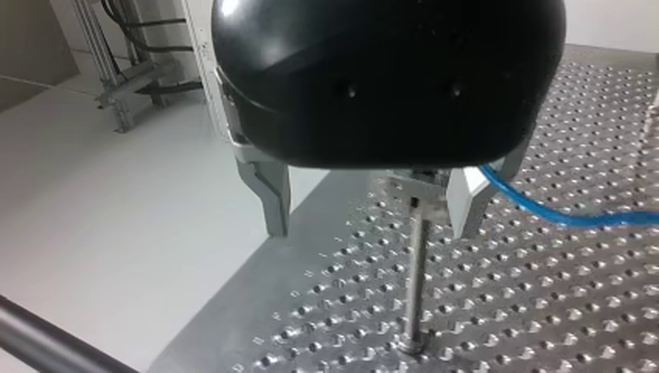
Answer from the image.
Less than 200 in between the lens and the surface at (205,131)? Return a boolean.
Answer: True
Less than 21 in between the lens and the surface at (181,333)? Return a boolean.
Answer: True
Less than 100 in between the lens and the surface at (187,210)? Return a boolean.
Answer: True
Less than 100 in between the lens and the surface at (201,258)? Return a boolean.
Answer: True
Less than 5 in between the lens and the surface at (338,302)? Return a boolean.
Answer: False
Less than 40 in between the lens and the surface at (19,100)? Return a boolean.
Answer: False
